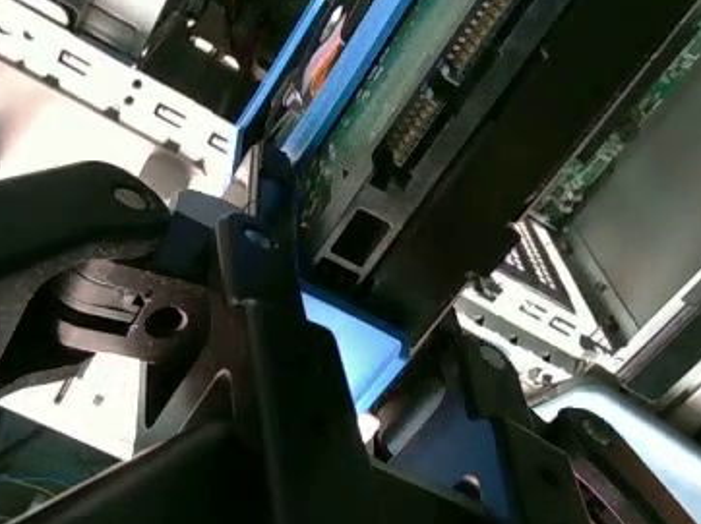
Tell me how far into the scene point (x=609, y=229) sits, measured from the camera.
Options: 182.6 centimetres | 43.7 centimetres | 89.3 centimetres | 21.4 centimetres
43.7 centimetres
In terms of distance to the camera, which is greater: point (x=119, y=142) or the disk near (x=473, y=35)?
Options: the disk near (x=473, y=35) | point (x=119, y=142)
point (x=119, y=142)
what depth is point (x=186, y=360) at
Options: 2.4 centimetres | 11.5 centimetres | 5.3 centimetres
11.5 centimetres
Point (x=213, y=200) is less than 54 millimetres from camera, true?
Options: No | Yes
No
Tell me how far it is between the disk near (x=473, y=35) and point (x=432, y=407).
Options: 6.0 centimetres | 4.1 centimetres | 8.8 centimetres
6.0 centimetres
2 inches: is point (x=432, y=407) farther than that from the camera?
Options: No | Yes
Yes
